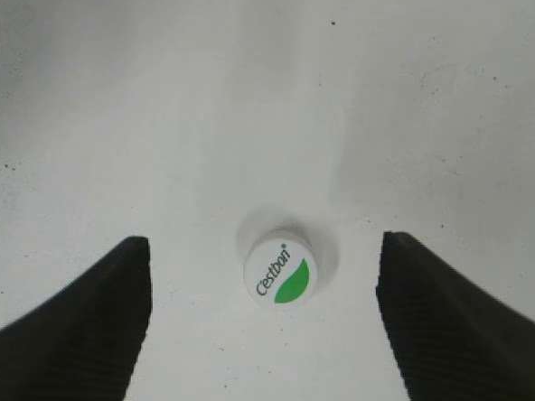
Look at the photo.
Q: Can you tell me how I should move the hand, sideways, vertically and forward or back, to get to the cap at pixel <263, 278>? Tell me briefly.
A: 0.000 m to the left, 0.037 m down and 0.043 m forward in the gripper frame.
